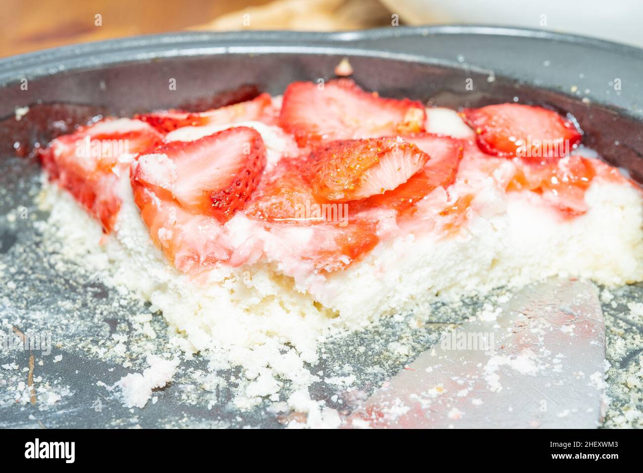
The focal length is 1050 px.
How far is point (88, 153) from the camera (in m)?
0.267
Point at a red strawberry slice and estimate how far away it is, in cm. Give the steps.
Location: (344, 113)
Opposite edges: (282, 109), (424, 117)
Span in pixels = √((424 − 282)² + (117 − 109)²) = 142 px
True span ≈ 3.6 cm
Distance from the camera = focal length × true span / span in pixels = 1050 × 3.6 / 142 = 26.6 cm
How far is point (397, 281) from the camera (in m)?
0.245
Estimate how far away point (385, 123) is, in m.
0.265
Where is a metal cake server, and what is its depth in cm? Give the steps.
Location: (505, 368)
Opposite edges: (344, 424), (603, 333)
Span in pixels = √((603 − 344)² + (424 − 333)²) = 275 px
True span ≈ 6.0 cm
Distance from the camera = focal length × true span / span in pixels = 1050 × 6.0 / 275 = 22.9 cm
